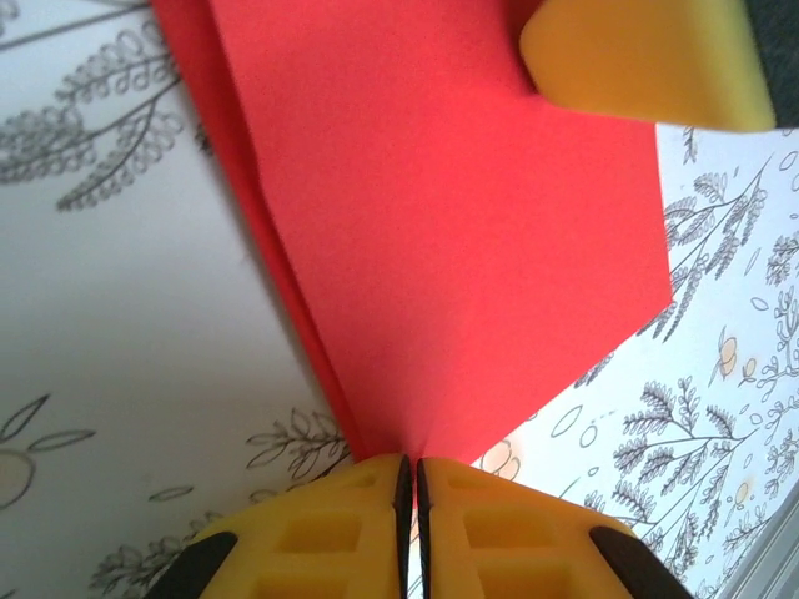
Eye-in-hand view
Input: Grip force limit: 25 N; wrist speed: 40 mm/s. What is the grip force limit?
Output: 25 N
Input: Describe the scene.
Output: A folded red item that looks like paper or card lies on a pale surface with a plant print. Yellow and black gripper fingers are at its lower corner. Part of another yellow and black object shows at the top right.
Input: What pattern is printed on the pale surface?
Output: It has dark line drawings of leafy sprigs, with some pale orange rounded shapes.
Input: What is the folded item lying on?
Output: It is lying on a flat, whitish surface with a botanical print.
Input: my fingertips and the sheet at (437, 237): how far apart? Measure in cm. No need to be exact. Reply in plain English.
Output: Looks like 5 centimetres.
